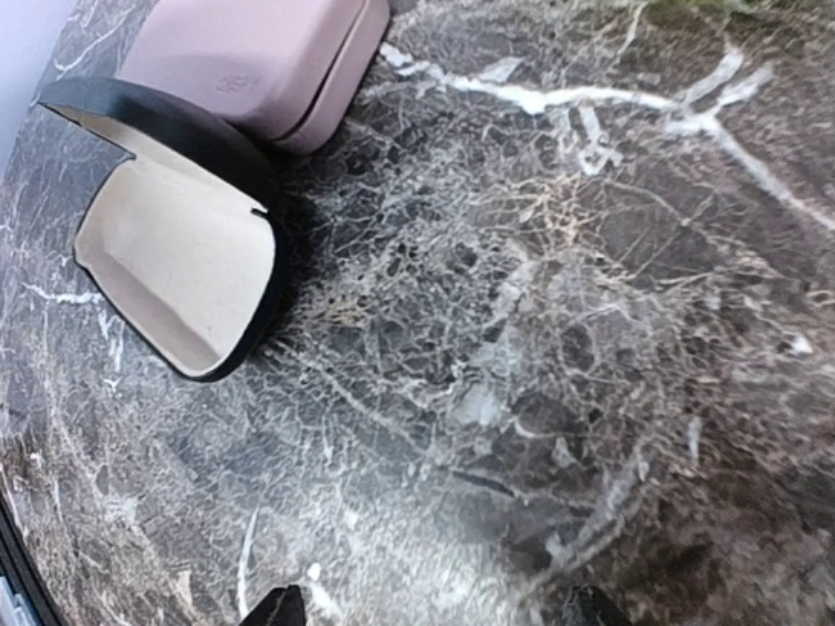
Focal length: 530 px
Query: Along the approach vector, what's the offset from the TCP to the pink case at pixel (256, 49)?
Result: 117 mm more.
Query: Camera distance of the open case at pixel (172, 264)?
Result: Its depth is about 196 mm.
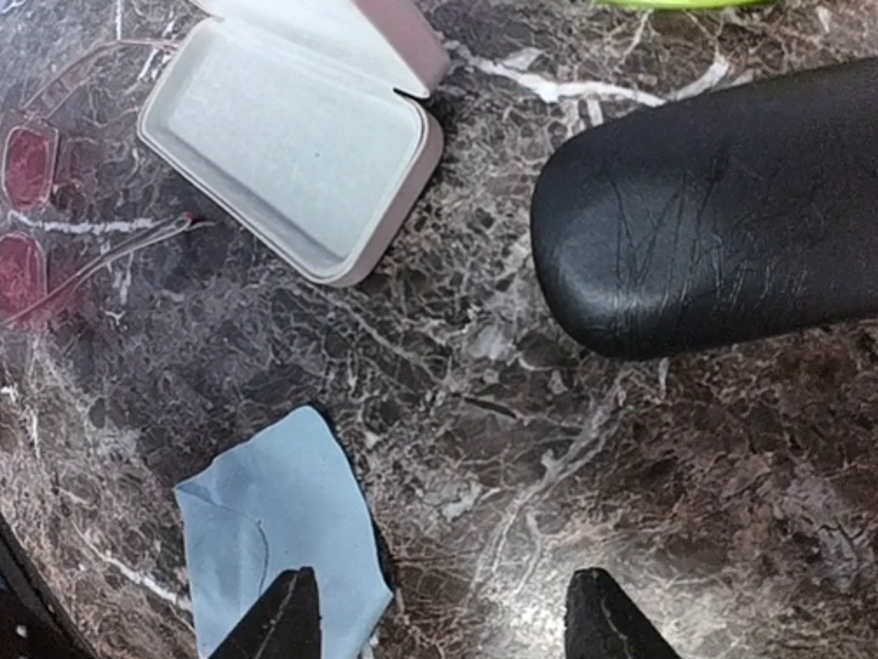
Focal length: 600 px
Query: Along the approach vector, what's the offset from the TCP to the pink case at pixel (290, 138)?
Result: 171 mm more.
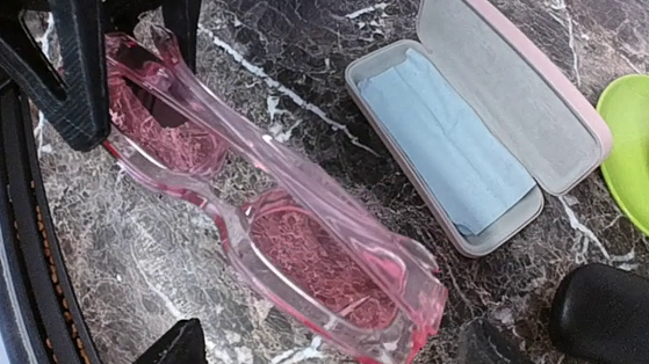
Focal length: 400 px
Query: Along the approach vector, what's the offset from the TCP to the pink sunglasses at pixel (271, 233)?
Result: 22 mm more.
